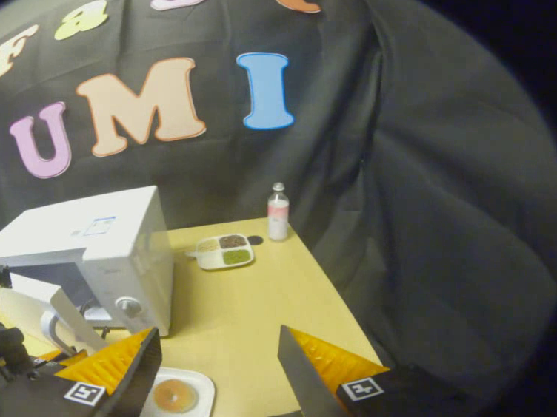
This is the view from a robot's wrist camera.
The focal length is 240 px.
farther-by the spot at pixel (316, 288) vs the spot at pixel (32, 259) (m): 0.300
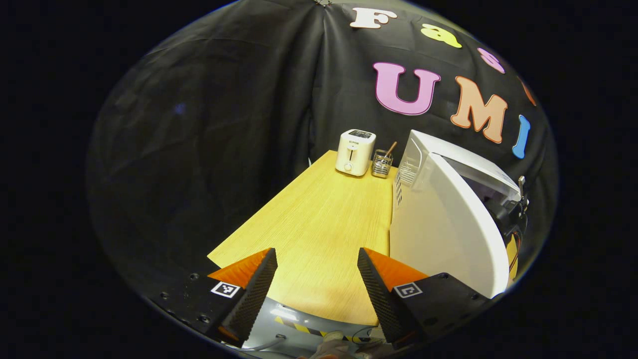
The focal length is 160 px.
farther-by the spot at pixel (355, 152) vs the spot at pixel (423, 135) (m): 0.167
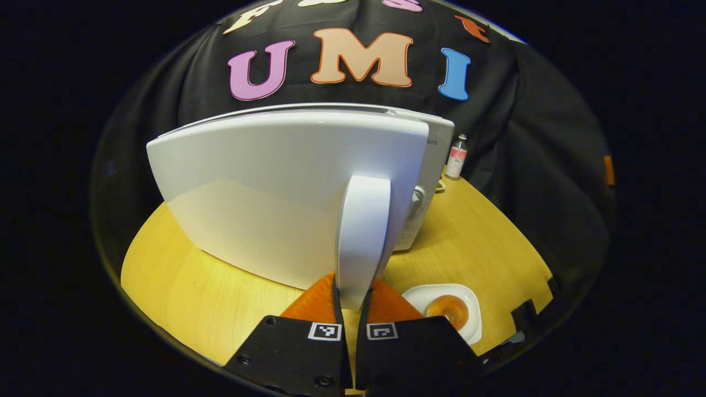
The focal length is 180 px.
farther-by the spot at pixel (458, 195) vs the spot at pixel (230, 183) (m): 0.367
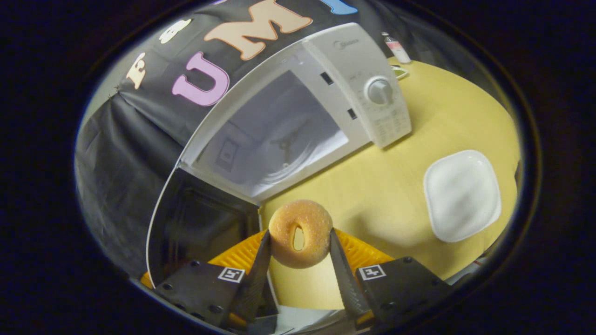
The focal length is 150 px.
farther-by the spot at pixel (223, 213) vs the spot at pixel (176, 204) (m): 0.090
